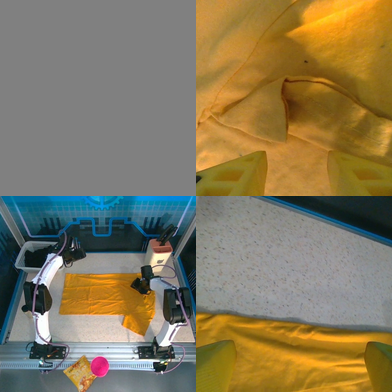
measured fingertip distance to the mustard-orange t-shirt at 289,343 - 20 cm
